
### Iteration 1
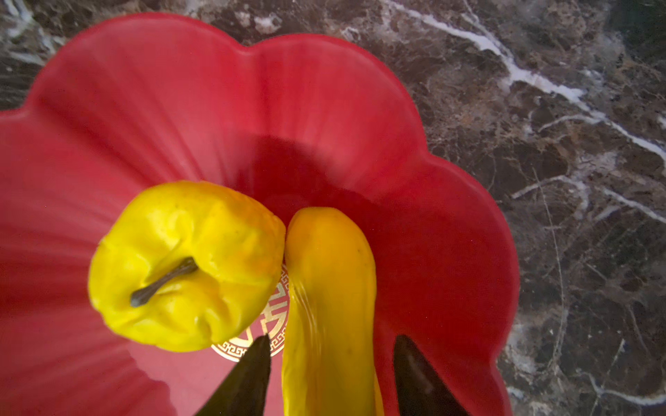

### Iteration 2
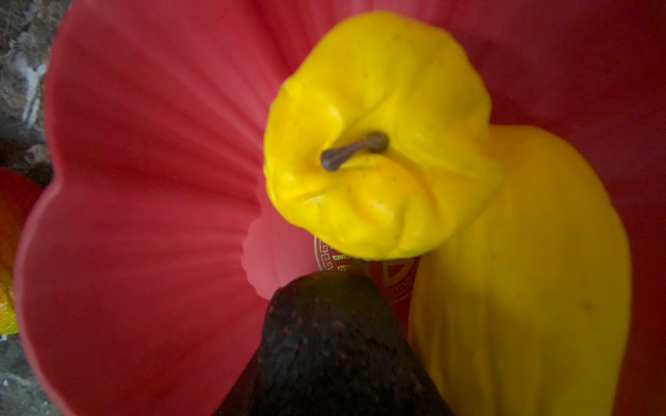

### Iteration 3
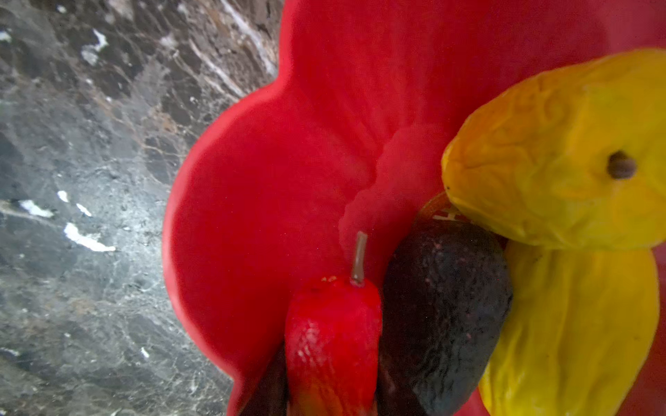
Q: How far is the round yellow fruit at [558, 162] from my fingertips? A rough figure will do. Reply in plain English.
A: Approximately 4 inches.
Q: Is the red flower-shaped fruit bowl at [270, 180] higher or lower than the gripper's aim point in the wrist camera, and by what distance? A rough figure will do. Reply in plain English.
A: 2 inches up in the wrist view.
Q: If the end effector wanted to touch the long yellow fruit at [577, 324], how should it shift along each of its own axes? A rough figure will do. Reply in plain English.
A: To get to the long yellow fruit at [577, 324]: 4 inches to the right, 0 inches up and 0 inches forward.
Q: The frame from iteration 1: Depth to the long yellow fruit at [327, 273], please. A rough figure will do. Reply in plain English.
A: It's about 4 inches away.
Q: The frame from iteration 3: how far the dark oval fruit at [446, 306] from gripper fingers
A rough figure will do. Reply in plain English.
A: 2 inches in a straight line.
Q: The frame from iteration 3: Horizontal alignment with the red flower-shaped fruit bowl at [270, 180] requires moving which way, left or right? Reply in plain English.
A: Confirmed: left.
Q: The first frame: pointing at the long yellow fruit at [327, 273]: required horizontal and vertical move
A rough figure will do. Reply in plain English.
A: About 0 inches to the left and 1 inch up.
